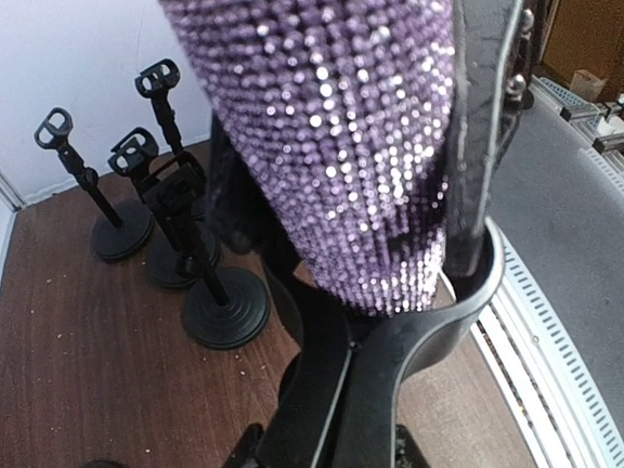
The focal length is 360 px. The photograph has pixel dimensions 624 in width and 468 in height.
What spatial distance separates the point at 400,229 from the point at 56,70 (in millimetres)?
714

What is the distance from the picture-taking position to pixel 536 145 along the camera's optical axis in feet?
2.002

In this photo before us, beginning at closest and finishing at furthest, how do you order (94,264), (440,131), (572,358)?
1. (440,131)
2. (572,358)
3. (94,264)

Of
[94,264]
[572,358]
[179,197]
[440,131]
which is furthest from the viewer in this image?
[94,264]

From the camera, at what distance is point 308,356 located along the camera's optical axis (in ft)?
0.258

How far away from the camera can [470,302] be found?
0.274 feet

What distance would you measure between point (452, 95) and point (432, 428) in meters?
0.388

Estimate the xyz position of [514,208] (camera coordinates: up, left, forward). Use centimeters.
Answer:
(4.4, -32.1, 51.9)

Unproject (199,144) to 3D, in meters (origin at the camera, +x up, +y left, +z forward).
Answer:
(0.173, 0.215, 0.666)

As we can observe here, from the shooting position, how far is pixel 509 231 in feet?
1.616

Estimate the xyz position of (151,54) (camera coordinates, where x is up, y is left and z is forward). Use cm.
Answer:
(32.3, 28.8, 56.0)

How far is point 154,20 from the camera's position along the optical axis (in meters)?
0.515

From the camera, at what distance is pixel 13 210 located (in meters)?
0.619

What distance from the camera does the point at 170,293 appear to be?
0.469 m

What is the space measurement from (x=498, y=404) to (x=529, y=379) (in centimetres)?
5.3

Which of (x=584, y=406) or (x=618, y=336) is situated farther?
(x=618, y=336)

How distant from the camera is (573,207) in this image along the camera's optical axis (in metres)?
0.513

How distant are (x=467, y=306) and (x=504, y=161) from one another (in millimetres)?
606

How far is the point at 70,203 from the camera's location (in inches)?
23.63

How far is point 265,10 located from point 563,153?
76.9 cm

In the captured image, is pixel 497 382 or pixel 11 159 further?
pixel 11 159

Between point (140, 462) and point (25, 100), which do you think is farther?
point (25, 100)

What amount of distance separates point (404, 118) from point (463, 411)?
40.2cm
